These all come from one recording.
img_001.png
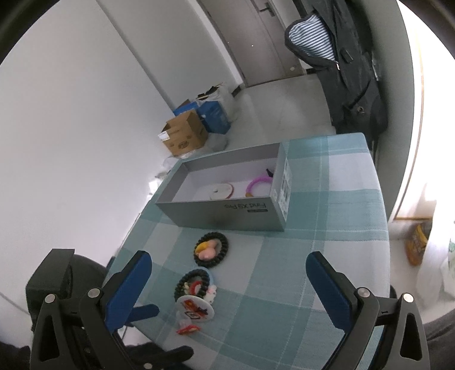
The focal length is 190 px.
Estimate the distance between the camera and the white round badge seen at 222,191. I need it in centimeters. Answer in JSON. {"result_cm": 30.7}
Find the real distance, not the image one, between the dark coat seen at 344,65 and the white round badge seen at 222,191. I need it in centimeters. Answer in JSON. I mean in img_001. {"result_cm": 39.9}
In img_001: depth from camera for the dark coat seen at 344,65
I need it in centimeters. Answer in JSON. {"result_cm": 29.4}
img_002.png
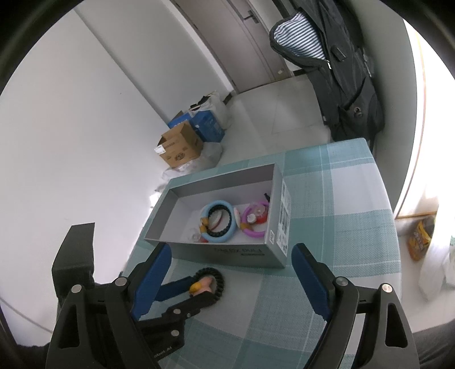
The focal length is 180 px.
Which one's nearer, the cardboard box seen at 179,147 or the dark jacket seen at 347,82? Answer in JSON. {"result": "dark jacket"}
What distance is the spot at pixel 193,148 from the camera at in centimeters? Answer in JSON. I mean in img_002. {"result_cm": 111.2}
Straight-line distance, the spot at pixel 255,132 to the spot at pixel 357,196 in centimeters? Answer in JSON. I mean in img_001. {"result_cm": 119.9}
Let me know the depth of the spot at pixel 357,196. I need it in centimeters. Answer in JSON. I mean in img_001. {"result_cm": 18.5}
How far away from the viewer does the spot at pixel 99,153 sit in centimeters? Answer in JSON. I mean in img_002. {"result_cm": 81.5}
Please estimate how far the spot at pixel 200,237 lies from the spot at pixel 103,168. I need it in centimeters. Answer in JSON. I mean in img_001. {"result_cm": 96.1}
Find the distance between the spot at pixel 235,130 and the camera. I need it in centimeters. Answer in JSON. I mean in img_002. {"result_cm": 144.1}
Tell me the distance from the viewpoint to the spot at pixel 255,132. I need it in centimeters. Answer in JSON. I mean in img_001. {"result_cm": 131.5}
